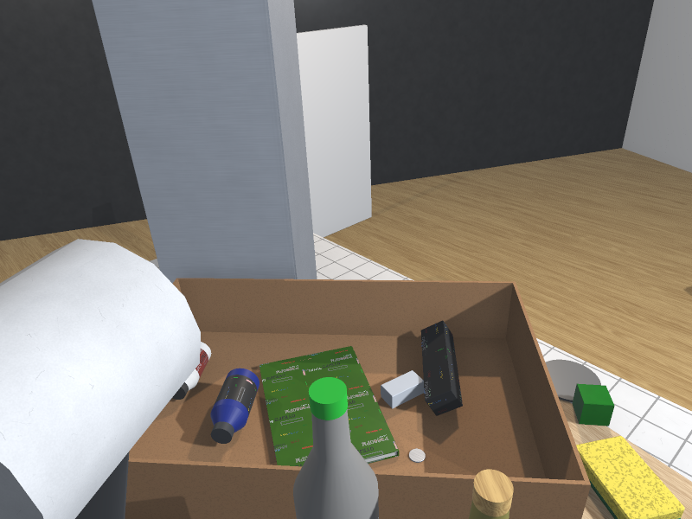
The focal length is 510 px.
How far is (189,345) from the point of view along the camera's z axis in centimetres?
28.0

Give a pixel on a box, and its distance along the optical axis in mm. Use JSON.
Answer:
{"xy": [440, 369], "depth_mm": 789}

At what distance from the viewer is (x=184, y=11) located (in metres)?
0.735

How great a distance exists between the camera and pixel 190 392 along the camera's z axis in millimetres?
837

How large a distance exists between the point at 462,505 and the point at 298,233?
0.545 metres

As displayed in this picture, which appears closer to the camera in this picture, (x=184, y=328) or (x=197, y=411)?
(x=184, y=328)

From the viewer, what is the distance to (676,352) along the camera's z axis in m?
2.150

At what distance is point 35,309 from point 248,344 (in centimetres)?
72.9

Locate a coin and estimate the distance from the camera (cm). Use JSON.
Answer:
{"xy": [417, 455], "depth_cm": 70.4}

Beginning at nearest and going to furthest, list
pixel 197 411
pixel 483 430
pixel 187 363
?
pixel 187 363
pixel 483 430
pixel 197 411

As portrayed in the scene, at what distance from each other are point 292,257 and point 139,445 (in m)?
0.381

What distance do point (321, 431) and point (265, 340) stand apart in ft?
1.837

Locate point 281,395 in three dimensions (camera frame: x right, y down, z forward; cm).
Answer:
(-10.1, 21.4, 80.5)

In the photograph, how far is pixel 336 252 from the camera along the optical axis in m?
1.253

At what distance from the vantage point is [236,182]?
2.803 feet

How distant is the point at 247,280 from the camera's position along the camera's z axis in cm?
91.6

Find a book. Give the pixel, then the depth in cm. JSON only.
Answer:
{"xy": [296, 413], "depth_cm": 77.1}

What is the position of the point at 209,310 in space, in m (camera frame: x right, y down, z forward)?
(-0.254, 0.094, 0.956)

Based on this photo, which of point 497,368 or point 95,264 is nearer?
point 95,264

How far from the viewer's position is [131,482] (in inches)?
23.29
